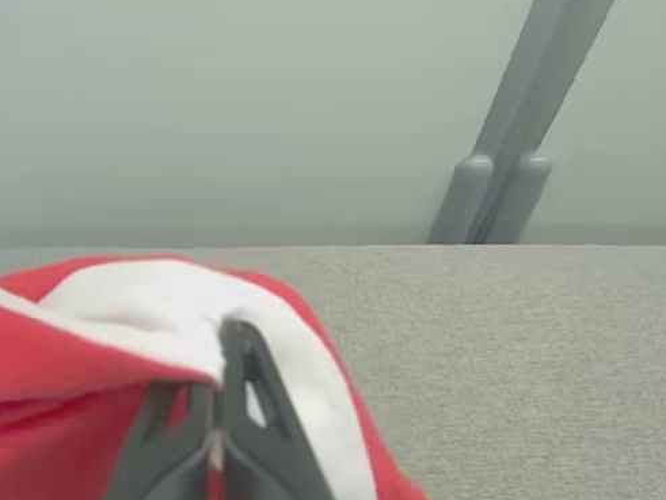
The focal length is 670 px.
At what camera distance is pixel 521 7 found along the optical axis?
654mm

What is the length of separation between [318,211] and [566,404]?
0.44 metres

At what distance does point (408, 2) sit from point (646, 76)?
0.872 ft

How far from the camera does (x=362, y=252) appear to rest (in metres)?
0.48

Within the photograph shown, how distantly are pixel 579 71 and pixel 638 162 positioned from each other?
0.16m

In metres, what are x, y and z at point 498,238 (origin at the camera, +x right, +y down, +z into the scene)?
(0.196, -0.012, 0.864)

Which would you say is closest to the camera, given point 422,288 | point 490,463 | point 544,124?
point 490,463

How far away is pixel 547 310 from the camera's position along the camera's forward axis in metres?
0.45

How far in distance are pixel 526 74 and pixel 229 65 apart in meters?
0.29

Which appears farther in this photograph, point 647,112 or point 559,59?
point 647,112

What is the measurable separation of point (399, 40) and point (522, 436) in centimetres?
40.7

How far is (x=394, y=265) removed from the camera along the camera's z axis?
46.9 cm

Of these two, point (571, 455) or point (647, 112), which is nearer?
point (571, 455)

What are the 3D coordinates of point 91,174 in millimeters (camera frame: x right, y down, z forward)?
(-257, -83, 689)

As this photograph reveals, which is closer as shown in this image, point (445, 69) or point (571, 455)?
point (571, 455)

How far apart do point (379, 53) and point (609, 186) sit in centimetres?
34.1

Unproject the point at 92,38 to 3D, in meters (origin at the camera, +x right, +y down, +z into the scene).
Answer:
(-0.214, -0.192, 0.586)

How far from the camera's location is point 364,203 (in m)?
0.79

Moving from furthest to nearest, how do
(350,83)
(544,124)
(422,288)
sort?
(544,124) > (350,83) > (422,288)

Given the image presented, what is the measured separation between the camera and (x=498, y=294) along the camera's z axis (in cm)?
46.1

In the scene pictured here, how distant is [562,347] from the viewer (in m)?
0.43

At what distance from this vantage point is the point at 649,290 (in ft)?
1.60

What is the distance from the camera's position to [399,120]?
0.72 metres
